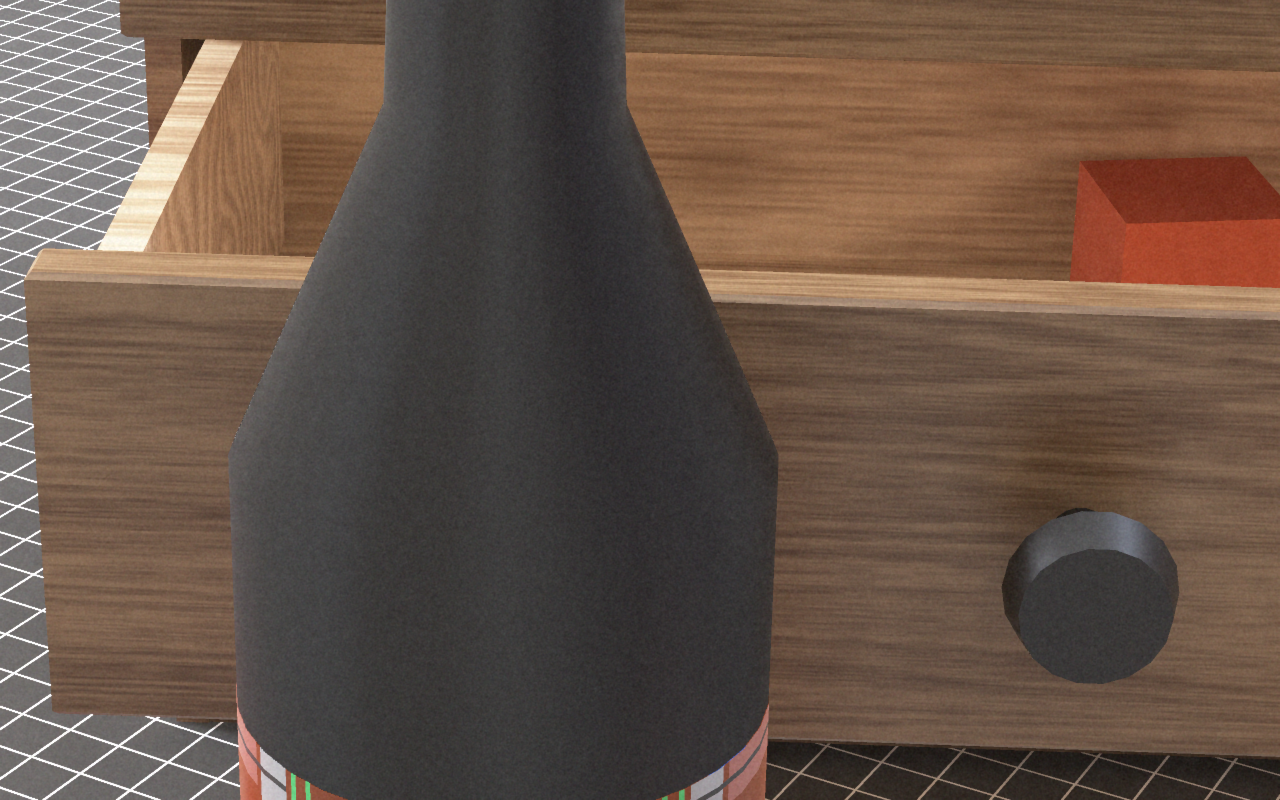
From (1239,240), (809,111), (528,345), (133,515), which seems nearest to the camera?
(528,345)

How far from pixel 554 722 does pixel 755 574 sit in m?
0.04

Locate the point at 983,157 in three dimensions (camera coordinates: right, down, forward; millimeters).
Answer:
(78, -55, 715)

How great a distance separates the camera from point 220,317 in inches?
19.81

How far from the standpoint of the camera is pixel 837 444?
0.51 meters

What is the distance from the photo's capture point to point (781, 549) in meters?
0.52

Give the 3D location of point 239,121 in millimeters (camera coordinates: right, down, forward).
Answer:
(-83, -58, 655)

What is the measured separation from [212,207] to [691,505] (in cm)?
23.8

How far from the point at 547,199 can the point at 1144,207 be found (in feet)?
0.92

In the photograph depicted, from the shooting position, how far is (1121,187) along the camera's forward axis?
666 mm

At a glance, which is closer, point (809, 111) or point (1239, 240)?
point (1239, 240)

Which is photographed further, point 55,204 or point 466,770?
point 55,204

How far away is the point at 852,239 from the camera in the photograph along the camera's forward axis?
72.4 centimetres

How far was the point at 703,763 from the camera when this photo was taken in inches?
16.79

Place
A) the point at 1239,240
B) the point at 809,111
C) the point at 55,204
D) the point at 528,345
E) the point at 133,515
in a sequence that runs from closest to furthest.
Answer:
the point at 528,345 < the point at 133,515 < the point at 1239,240 < the point at 809,111 < the point at 55,204

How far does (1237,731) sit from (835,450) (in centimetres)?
8.6

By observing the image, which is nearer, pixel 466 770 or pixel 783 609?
pixel 466 770

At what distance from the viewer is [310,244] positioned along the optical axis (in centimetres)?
72.7

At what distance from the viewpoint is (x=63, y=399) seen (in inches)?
20.09

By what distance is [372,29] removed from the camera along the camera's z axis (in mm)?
574

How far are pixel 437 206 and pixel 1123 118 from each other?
13.35 inches

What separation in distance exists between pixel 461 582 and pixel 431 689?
17 mm

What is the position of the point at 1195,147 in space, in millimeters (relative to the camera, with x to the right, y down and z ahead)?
(126, -57, 712)
